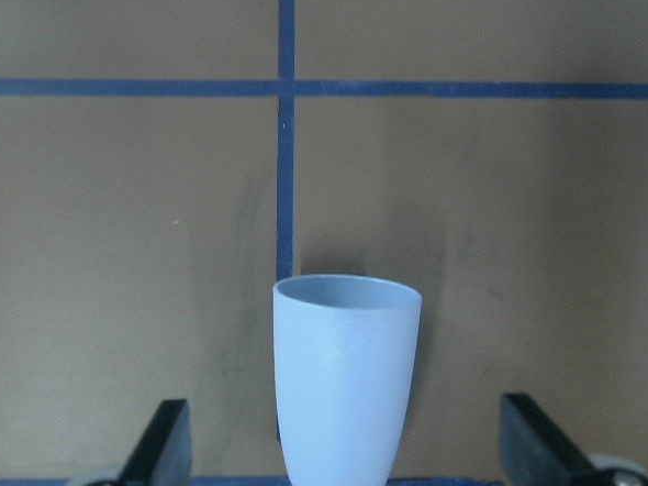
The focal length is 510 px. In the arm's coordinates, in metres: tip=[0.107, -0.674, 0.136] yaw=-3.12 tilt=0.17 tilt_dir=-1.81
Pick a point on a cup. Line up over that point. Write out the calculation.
Cup: pixel (345, 393)
Where the gripper would land: (322, 357)
Gap right in the image: about 0.011 m
Gap up in the image: about -0.017 m
Image right, in the arm's axes = (cos(yaw), sin(yaw)) = (cos(-3.12), sin(-3.12)) = (-1.000, -0.022)
Image up, in the arm's axes = (-sin(yaw), cos(yaw)) = (0.022, -1.000)
Move = gap right * image right + gap up * image up = 0.011 * (-1.000, -0.022) + (-0.017) * (0.022, -1.000) = (-0.011, 0.017) m
New position = tip + move = (0.107, -0.674) + (-0.011, 0.017) = (0.096, -0.657) m
Length of the move = sqrt((-0.011)^2 + 0.017^2) = 0.02025 m
Lined up already (within 0.02 m)? 0.02025 >= 0.02, so no
